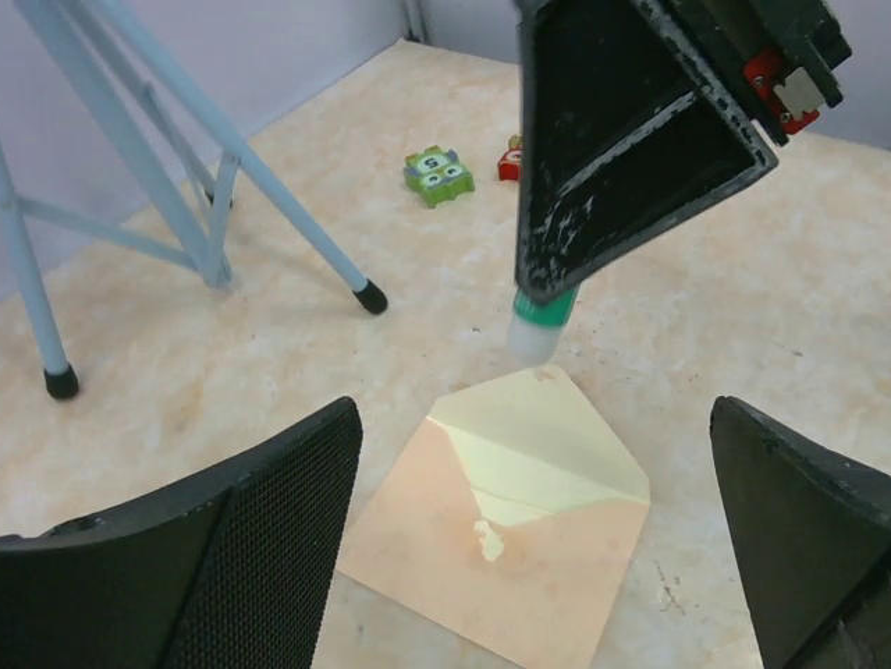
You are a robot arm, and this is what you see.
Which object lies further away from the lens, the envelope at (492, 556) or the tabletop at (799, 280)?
The farther one is the tabletop.

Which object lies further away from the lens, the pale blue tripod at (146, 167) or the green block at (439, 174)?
The farther one is the green block.

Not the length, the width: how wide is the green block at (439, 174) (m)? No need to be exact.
Probably around 0.06 metres.

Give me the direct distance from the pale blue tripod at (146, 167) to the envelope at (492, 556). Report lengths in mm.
Close to 351 millimetres.

